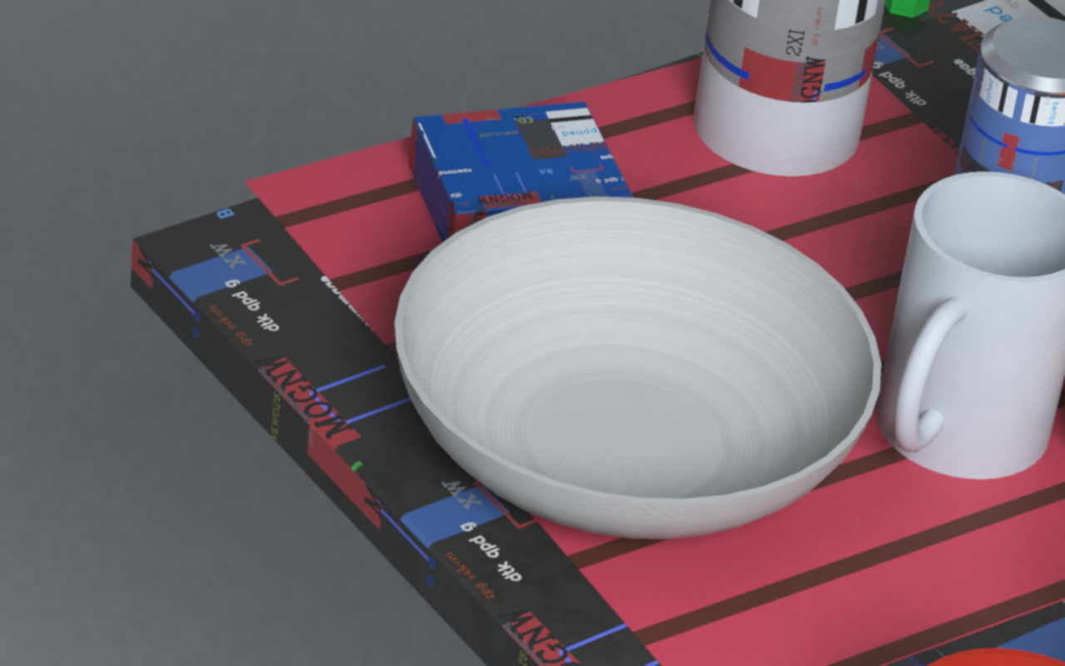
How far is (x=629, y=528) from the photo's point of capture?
4.922ft

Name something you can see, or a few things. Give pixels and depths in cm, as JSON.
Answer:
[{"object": "mug", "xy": [978, 327], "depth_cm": 155.3}]

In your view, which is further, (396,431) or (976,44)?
(976,44)

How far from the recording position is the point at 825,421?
5.188 feet

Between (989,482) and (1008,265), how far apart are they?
0.091 meters

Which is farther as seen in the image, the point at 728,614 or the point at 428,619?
the point at 428,619

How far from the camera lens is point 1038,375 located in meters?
1.574

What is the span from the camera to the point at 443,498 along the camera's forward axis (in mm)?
1559

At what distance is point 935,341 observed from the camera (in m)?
1.534

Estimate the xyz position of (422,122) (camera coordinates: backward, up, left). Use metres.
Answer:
(-1.710, 0.091, 0.048)

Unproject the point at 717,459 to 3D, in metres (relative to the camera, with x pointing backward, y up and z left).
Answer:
(-1.587, -0.051, -0.075)

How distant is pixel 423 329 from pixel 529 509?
0.107m

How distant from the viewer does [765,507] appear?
4.942 feet

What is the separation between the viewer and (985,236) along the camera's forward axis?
5.283 ft

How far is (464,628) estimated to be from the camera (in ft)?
5.026

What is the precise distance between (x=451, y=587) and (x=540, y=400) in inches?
4.28

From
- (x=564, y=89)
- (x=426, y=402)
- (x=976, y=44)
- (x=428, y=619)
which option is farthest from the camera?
(x=564, y=89)

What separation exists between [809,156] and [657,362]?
0.165m
